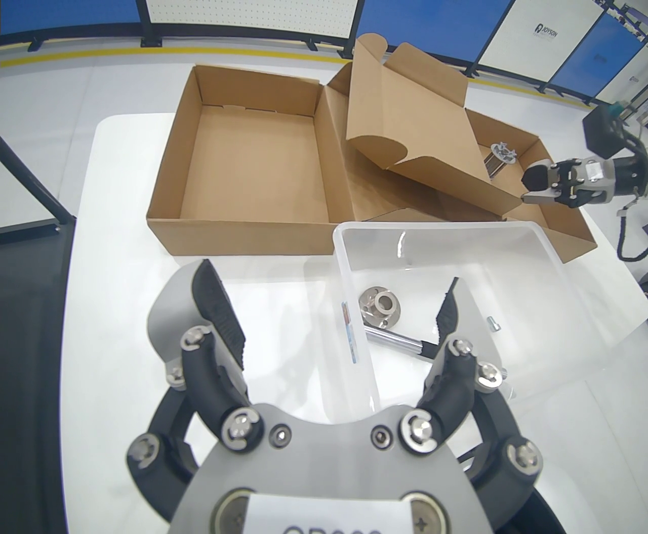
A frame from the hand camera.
I'm wondering how far the surface at (483,182) is from the pegboard at (242,14).
~81.2 in
Estimate the camera's range to the surface at (193,245).
~11.2 in
How far back from the lens is the pegboard at (242,14)?
~57.5 in
How far is the surface at (189,523) from where the picture was taken?
~1.9 in
How long would a straight line from the surface at (189,523) to the surface at (283,54) be?
~88.0 in
Compare the depth of the surface at (498,124) and the surface at (483,182); which is closer to the camera?
the surface at (483,182)
